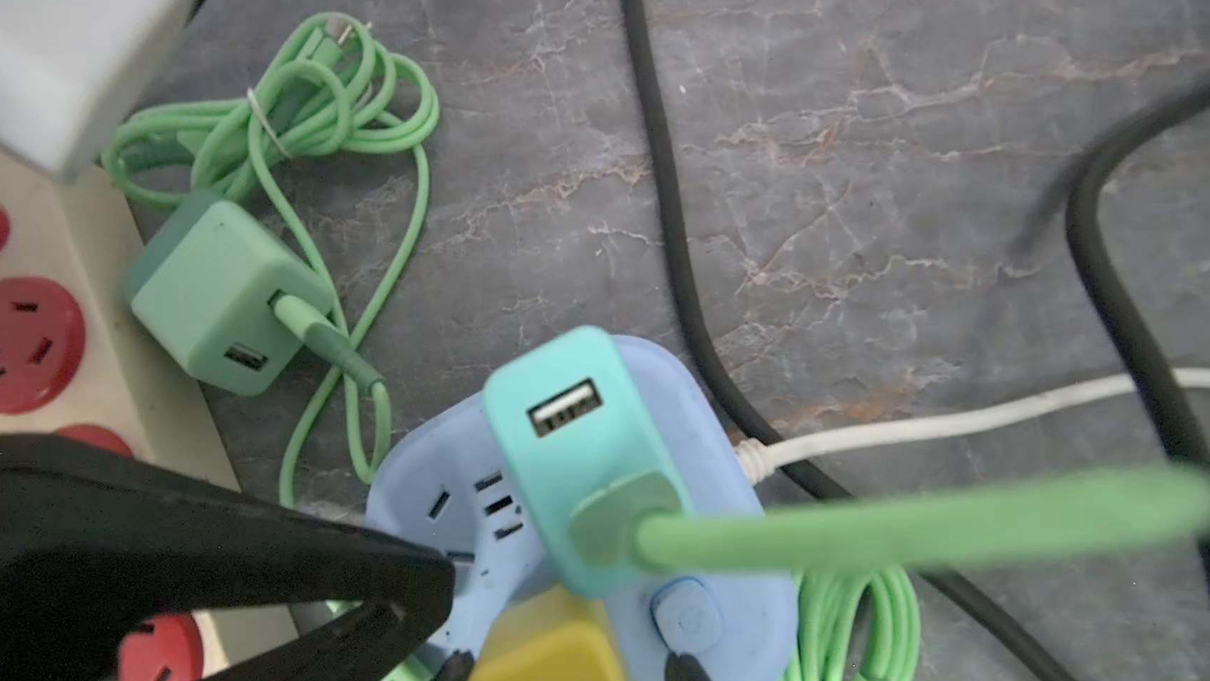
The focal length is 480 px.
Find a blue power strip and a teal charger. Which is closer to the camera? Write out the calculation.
Blue power strip: pixel (446, 499), depth ≈ 12.5 cm
Teal charger: pixel (574, 428), depth ≈ 8.0 cm
Compare the depths: 8.0 < 12.5
Answer: teal charger
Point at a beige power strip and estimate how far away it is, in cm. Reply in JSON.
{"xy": [59, 233], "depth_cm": 13.8}
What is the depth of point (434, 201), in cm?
16.7
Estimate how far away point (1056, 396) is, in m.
0.152
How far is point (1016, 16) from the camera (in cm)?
17.0
